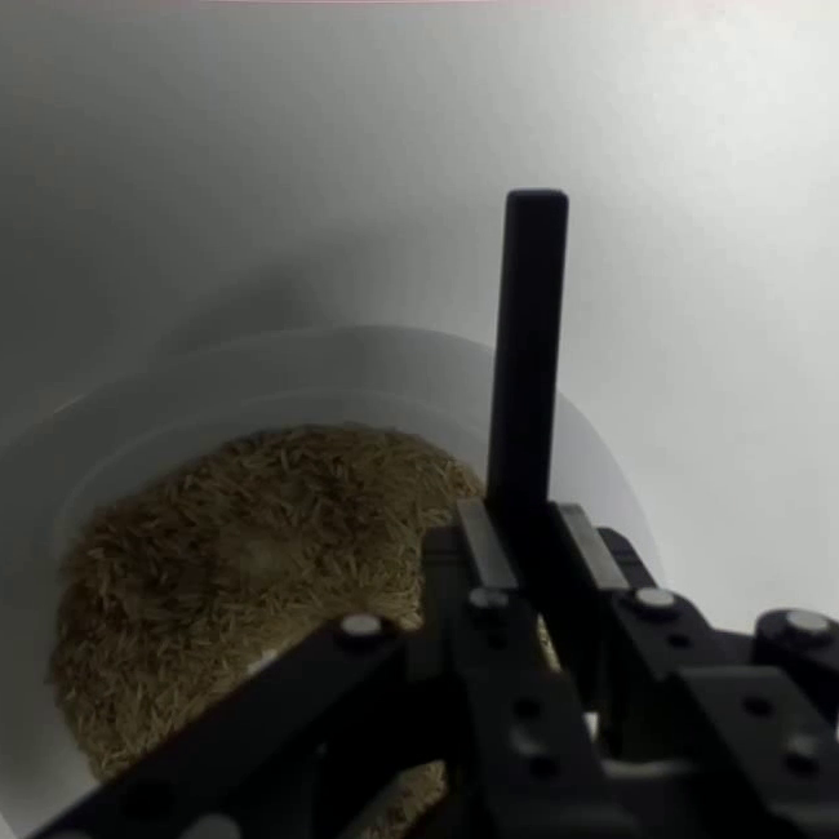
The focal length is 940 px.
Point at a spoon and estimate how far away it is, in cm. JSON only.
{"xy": [531, 334], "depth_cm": 16.0}
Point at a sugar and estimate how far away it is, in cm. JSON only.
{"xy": [275, 541], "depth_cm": 29.8}
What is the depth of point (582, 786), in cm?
8.8
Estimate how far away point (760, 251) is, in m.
0.269
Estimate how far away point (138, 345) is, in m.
0.283
